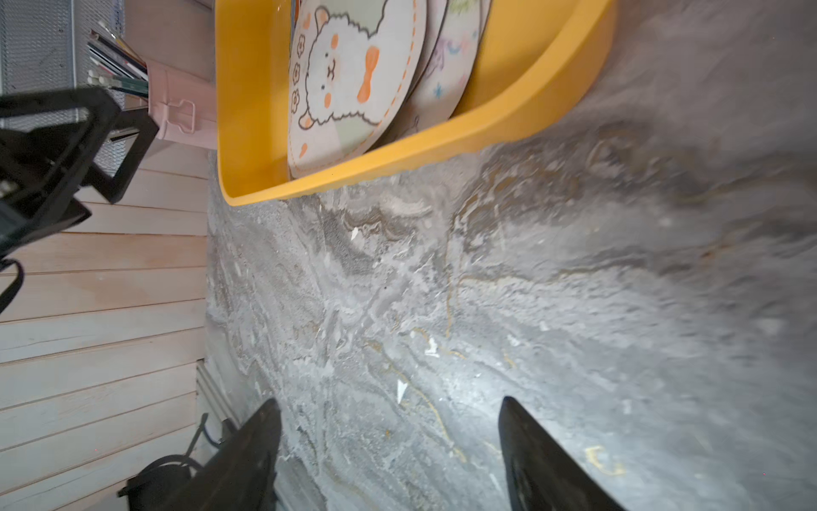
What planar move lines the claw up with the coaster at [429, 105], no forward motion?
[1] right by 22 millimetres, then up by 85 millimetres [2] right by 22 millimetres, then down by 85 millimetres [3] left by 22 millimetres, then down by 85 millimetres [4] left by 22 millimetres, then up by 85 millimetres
1
